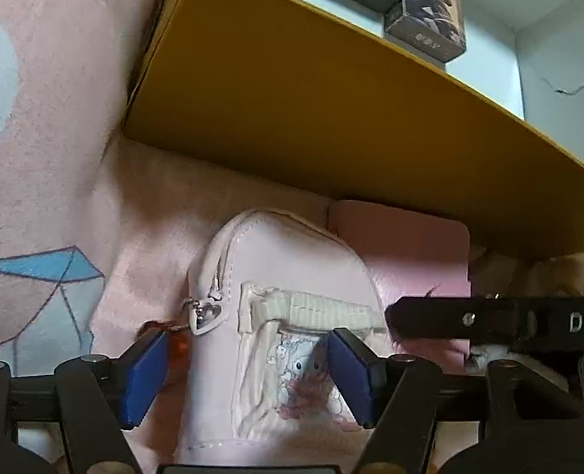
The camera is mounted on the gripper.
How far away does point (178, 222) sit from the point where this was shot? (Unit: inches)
About 7.2 in
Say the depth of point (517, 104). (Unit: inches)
About 13.2 in
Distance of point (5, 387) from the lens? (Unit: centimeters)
About 7.5 cm
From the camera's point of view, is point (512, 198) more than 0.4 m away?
No
